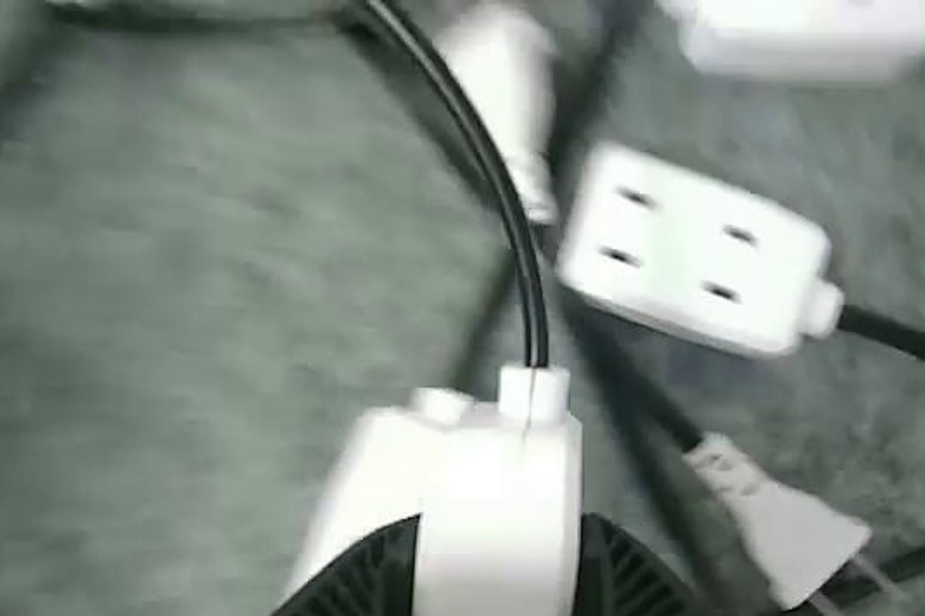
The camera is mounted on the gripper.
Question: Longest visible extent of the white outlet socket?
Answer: At full length, the white outlet socket measures close to 6.1 cm.

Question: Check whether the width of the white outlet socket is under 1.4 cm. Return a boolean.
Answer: false

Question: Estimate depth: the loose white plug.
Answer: From where the picture was taken, the loose white plug is about 17.0 cm away.

